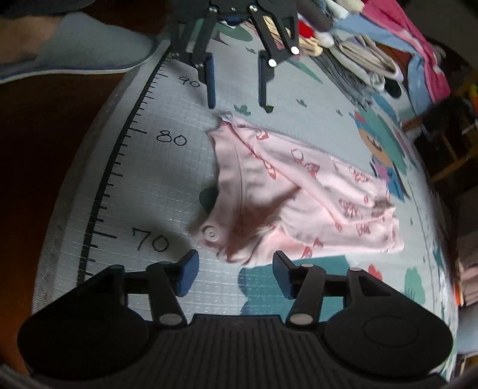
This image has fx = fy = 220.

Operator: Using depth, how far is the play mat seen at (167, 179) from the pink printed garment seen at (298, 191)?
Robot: 13.7 cm.
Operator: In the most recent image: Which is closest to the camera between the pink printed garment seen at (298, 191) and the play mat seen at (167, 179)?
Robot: The play mat.
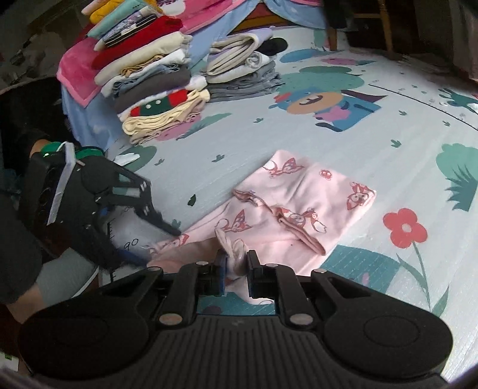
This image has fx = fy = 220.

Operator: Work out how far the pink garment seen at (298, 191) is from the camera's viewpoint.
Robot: 26.8 cm.
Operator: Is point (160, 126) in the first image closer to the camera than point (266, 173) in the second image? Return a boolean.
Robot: True
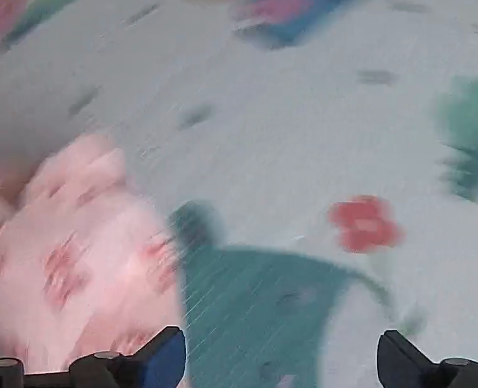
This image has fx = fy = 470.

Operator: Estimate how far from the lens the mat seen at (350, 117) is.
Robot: 45.4 cm.
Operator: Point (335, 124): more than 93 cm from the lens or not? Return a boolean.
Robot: False
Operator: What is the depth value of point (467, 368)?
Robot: 8.1 cm.
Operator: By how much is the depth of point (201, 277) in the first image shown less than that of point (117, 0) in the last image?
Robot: 40.2 cm.
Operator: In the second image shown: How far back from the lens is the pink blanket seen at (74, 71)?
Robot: 50.9 cm.
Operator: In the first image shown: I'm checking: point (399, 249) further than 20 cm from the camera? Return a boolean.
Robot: True
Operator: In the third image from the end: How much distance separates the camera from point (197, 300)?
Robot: 14.9 cm.
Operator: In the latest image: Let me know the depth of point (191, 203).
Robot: 41.6 cm.
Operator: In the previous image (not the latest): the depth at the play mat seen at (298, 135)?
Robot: 38.5 cm.
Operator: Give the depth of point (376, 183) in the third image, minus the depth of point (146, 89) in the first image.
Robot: 21.7 cm.
